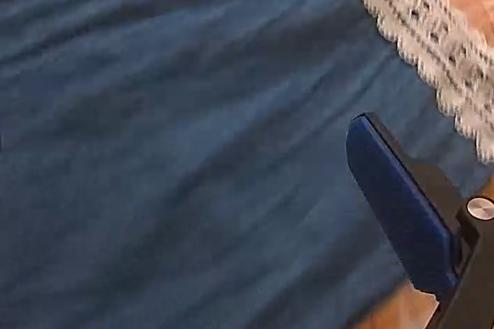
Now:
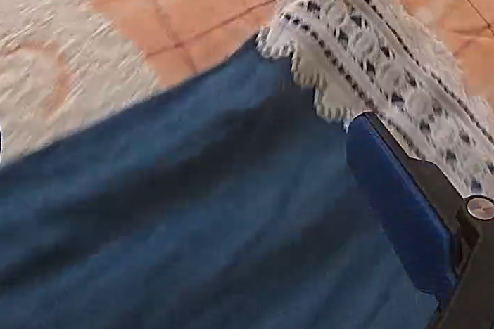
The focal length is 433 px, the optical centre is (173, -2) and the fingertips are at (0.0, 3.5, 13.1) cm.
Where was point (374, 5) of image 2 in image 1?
out of view
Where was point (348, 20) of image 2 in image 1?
out of view
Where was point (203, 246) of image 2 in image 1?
[242, 15]
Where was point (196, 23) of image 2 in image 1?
out of view
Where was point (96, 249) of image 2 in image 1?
[168, 9]
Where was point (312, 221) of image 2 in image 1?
[316, 21]
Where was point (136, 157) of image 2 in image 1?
out of view
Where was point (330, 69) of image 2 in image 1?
out of view
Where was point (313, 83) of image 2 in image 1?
out of view
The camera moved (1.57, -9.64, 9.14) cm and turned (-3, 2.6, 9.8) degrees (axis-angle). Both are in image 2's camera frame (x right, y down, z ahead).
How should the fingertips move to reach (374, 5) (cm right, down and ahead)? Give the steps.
Same point in image 1: out of view, so can't triangulate
Depth by eye ≈ 18.4 cm
Right of the camera ≈ 9.2 cm
Down from the camera ≈ 0.4 cm
Offset = (right, down, depth) − fingertips = (9.2, 0.4, 18.4) − (0.0, 3.5, 13.1) = (9.2, -3.1, 5.3) cm
Would closing now pinch that exact spot? no
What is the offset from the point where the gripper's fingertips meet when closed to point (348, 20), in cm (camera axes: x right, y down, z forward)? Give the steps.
Same point in image 1: out of view, so can't triangulate
Depth by eye ≈ 18.2 cm
Right of the camera ≈ 7.8 cm
Down from the camera ≈ 1.0 cm
Offset = (right, down, depth) − fingertips = (7.8, 1.0, 18.2) − (0.0, 3.5, 13.1) = (7.8, -2.5, 5.1) cm
Would closing now pinch that exact spot? no
